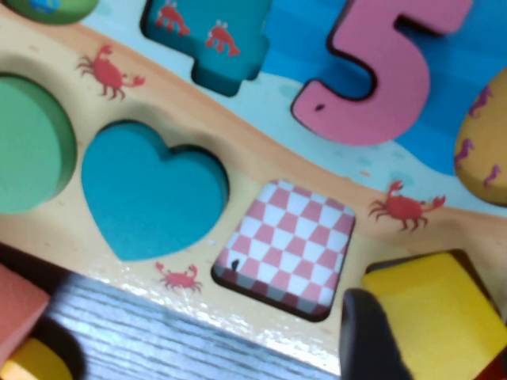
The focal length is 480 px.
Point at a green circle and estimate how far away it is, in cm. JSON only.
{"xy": [32, 142], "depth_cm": 9.3}
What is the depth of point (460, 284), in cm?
8.9
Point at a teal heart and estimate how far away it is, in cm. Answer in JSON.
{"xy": [151, 188], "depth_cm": 9.2}
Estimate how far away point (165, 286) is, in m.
0.105
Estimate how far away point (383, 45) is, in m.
0.082
